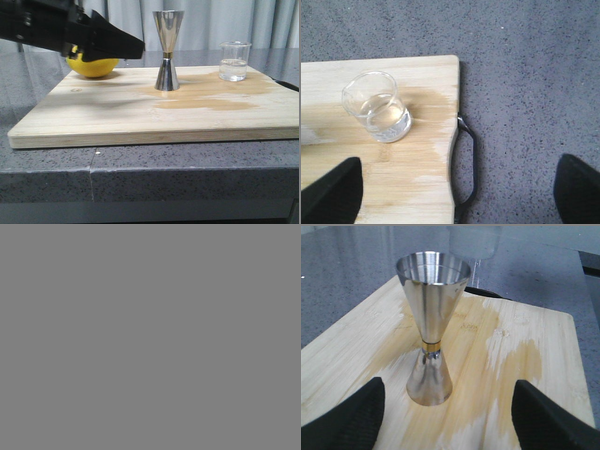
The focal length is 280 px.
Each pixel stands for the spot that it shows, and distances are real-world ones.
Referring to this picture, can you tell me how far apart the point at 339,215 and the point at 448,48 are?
307 mm

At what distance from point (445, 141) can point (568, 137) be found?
0.125m

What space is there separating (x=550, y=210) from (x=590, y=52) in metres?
0.200

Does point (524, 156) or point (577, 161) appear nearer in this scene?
point (577, 161)

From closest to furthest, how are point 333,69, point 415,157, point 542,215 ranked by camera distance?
point 542,215 → point 415,157 → point 333,69

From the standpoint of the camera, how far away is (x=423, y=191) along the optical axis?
0.858 feet

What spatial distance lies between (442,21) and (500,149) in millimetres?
215

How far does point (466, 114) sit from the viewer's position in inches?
12.53

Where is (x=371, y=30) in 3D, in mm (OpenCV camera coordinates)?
(-114, -118, 415)

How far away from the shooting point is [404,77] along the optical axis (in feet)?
1.106

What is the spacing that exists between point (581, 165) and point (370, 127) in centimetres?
19.9

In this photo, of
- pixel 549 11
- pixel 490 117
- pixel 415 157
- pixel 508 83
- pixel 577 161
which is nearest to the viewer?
pixel 577 161

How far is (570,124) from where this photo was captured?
295mm

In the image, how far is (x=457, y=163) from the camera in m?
0.290

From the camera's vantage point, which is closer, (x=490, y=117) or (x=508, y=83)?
(x=490, y=117)

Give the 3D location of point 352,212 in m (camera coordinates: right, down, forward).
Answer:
(-0.035, 0.036, 0.107)

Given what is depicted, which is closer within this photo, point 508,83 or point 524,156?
point 524,156

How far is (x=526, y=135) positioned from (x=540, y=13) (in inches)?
7.65

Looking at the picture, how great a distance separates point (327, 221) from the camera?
3.53 inches

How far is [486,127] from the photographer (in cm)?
30.7

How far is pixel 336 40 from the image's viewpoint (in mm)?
414

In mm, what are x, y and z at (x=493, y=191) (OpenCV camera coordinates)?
(41, 74, 270)

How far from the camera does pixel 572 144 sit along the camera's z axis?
0.928ft
